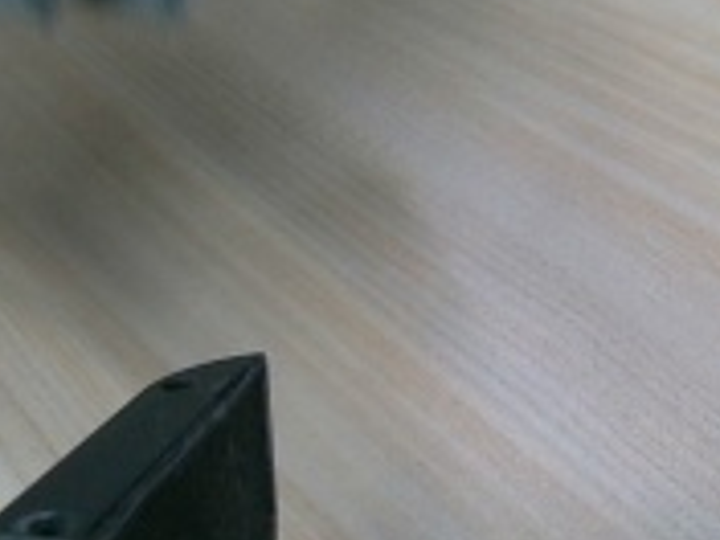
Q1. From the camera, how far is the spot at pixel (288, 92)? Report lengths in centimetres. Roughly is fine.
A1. 20 centimetres

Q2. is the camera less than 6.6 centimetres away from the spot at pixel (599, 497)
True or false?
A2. false

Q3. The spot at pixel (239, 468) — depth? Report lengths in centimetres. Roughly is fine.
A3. 9 centimetres

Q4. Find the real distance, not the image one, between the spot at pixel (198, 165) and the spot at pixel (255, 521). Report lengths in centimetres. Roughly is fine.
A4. 11 centimetres

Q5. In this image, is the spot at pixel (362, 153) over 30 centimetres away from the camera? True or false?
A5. false

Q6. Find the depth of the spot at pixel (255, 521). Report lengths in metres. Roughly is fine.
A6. 0.09 metres

